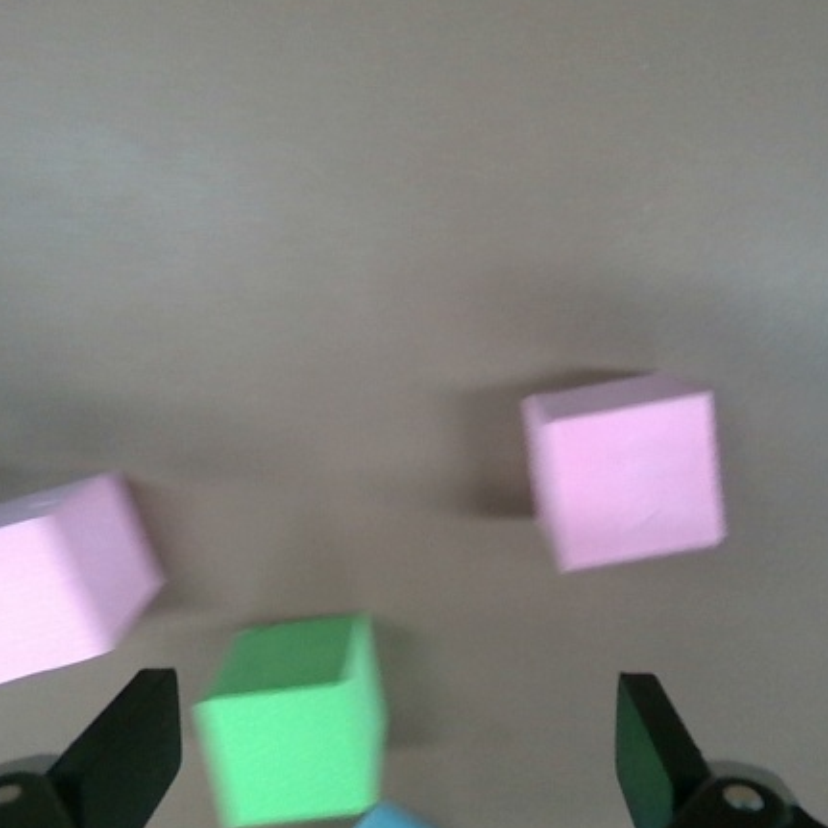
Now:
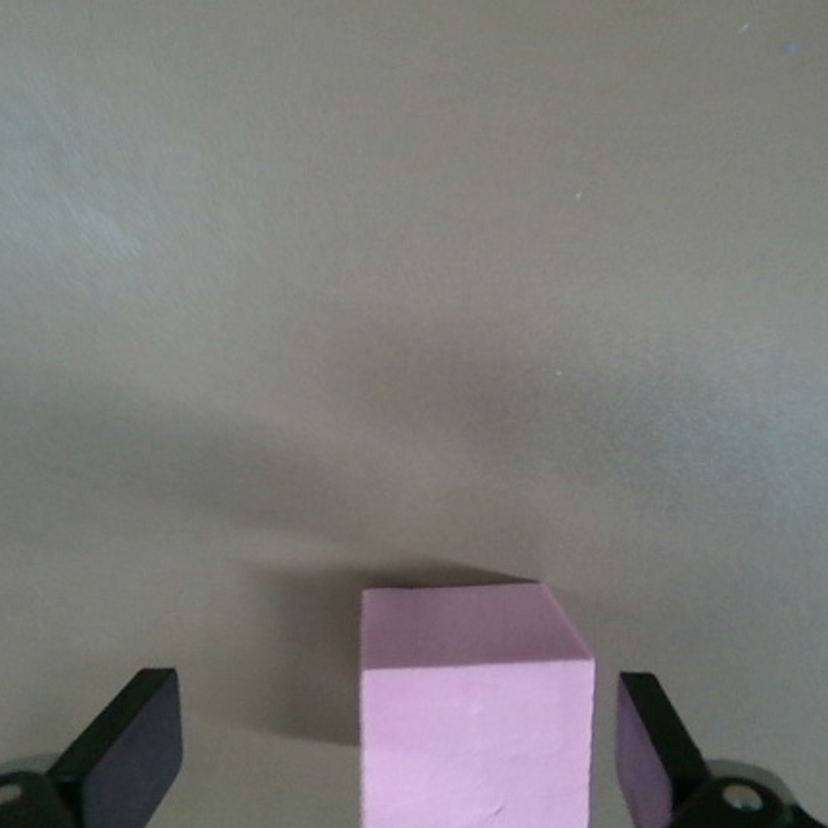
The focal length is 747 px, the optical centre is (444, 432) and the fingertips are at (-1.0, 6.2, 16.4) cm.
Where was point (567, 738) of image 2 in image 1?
[696, 456]
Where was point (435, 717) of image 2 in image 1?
[603, 449]
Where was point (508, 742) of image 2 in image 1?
[656, 462]
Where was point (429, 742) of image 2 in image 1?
[601, 467]
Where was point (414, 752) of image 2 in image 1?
[591, 476]
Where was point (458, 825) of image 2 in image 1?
[629, 526]
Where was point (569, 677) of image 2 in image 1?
[694, 409]
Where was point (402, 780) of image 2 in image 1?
[586, 497]
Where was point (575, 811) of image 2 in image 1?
[710, 508]
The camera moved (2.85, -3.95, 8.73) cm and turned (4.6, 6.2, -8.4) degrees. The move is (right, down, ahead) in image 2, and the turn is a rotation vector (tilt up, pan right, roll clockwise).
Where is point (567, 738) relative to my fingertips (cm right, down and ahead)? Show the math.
In image 1: (696, 456)
Lens distortion: small
With the camera's turn undone = (696, 456) rotated by (-4.6, -6.2, 8.4) degrees = (600, 545)
Shift in y = 545 - 738 = -193 px
Pixels from centre = 545 - 432 = 113 px
Depth = (focal length * move down - pixels from centre * move ahead) / shift = (747 * (-3.95) - 113 * 8.73) / (-193) = (-2950.65 - 986.49) / (-193) = -3937.14 / (-193) = 20.4 cm
Right of the camera = (x - centre x) * depth / focal length = (567 - 444) * 20.4 / 747 = 3.4 cm
Down from the camera = (y - centre y) * depth / focal length = (738 - 432) * 20.4 / 747 = 8.4 cm
Offset = (right, down, depth) - fingertips = (3.4, 8.4, 20.4) - (-1.0, 6.2, 16.4) = (4.4, 2.2, 4.0) cm
Between the fingers? no
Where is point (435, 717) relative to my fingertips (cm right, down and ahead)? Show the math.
In image 1: (603, 449)
Lens distortion: small
With the camera's turn undone = (603, 449) rotated by (-4.6, -6.2, 8.4) degrees = (513, 525)
Shift in y = 525 - 717 = -192 px
Pixels from centre = 525 - 432 = 93 px
Depth = (focal length * move down - pixels from centre * move ahead) / shift = (747 * (-3.95) - 93 * 8.73) / (-192) = (-2950.65 - 811.89) / (-192) = -3762.54 / (-192) = 19.6 cm
Right of the camera = (x - centre x) * depth / focal length = (435 - 444) * 19.6 / 747 = -0.2 cm
Down from the camera = (y - centre y) * depth / focal length = (717 - 432) * 19.6 / 747 = 7.5 cm
Offset = (right, down, depth) - fingertips = (-0.2, 7.5, 19.6) - (-1.0, 6.2, 16.4) = (0.8, 1.3, 3.2) cm
Between the fingers? no
